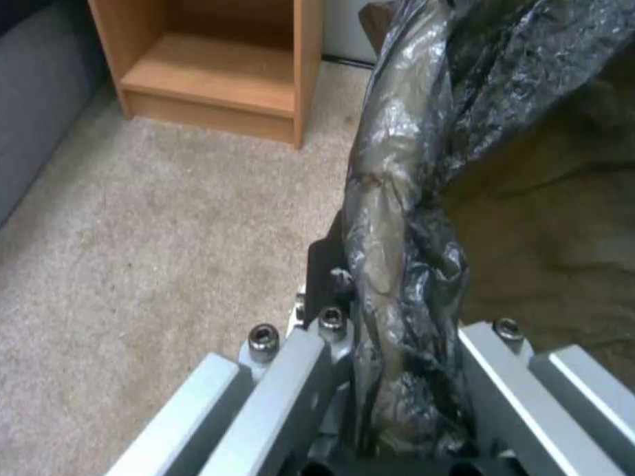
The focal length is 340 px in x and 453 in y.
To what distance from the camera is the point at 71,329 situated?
0.440 metres

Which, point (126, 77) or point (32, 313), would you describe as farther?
point (126, 77)

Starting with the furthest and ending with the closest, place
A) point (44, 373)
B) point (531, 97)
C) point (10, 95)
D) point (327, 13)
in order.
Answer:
1. point (327, 13)
2. point (10, 95)
3. point (44, 373)
4. point (531, 97)

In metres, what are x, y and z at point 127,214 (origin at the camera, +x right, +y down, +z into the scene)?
(-0.317, -0.029, 0.553)

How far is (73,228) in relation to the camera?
529mm

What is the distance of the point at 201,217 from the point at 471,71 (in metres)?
0.497

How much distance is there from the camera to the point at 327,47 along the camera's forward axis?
2.875 feet

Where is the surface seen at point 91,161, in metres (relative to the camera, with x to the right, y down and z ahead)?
(-0.422, -0.107, 0.615)

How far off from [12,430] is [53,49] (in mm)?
488

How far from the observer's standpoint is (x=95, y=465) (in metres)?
0.359

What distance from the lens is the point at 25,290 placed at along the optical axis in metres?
0.465

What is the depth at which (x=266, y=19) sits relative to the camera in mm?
818

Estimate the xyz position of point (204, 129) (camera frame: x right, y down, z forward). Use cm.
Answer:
(-23.2, -16.7, 68.6)

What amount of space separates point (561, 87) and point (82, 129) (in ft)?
2.570

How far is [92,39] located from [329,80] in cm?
52.0

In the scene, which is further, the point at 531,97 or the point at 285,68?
the point at 285,68

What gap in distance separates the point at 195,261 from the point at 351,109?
44.9cm

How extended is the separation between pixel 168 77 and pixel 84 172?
20.8 cm

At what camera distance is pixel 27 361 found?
0.413 m

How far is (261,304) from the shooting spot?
0.477 m

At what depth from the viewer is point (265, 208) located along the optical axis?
1.905 feet

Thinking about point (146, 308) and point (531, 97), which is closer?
point (531, 97)

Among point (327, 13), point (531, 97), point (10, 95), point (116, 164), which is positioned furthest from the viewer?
point (327, 13)
